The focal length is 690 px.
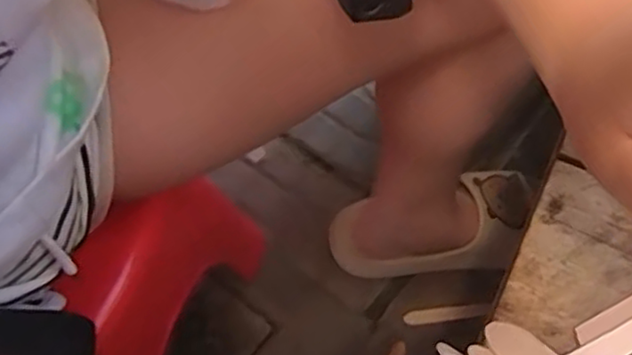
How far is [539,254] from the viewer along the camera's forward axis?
0.334m

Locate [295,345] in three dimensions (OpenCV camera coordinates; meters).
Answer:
(-0.021, 0.179, 0.728)

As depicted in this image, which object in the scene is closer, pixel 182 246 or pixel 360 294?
pixel 182 246

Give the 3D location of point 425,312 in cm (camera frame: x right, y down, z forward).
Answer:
(11.7, 14.5, 72.7)

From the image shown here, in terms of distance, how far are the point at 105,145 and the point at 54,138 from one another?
4.9 centimetres

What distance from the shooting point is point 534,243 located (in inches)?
13.28

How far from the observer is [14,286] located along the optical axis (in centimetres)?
40.1

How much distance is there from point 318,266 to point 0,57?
0.512 metres

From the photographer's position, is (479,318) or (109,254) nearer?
(109,254)

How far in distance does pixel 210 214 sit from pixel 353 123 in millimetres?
283

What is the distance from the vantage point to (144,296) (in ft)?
1.799

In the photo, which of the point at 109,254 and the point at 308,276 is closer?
the point at 109,254

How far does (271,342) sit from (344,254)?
122mm

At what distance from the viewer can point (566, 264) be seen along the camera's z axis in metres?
0.331

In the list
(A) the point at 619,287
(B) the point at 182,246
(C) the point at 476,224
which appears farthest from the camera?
(C) the point at 476,224

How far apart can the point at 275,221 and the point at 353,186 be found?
10.1 cm

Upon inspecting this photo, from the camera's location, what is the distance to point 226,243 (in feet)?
2.075

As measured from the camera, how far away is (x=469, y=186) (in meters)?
0.707

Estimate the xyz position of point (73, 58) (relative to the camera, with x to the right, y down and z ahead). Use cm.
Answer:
(-13.1, -6.4, 39.1)

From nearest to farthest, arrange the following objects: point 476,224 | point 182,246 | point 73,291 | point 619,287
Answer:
point 619,287 < point 73,291 < point 182,246 < point 476,224

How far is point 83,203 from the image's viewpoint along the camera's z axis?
430mm

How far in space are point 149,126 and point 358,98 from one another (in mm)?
450

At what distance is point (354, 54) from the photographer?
393mm
